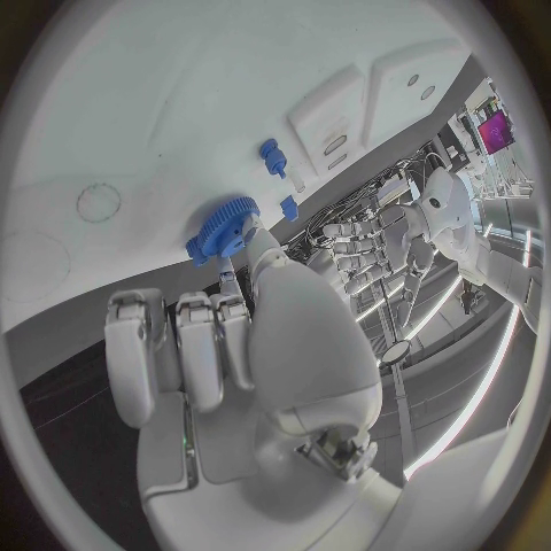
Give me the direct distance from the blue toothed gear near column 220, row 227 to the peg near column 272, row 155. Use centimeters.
5.8 centimeters
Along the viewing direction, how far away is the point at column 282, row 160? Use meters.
0.090 meters
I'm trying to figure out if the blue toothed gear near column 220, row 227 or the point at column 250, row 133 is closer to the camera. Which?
The point at column 250, row 133
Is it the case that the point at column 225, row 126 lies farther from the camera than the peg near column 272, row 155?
No
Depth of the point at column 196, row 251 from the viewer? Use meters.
0.138 meters
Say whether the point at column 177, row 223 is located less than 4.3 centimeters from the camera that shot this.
No
